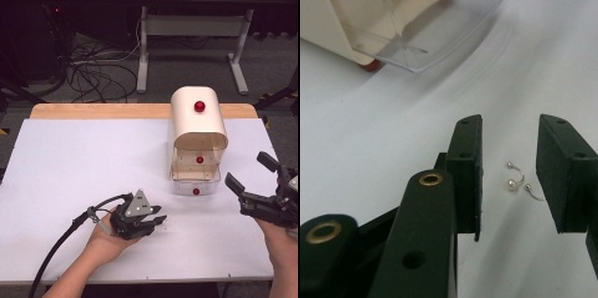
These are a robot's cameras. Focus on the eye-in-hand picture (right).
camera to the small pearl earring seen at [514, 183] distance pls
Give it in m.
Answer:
~0.138 m.
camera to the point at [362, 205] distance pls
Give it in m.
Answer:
~0.145 m.
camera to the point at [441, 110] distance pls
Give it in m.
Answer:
~0.174 m.
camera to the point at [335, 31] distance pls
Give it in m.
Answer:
~0.167 m.
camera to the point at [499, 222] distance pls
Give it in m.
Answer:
~0.128 m.
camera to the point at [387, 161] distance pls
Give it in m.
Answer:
~0.158 m.
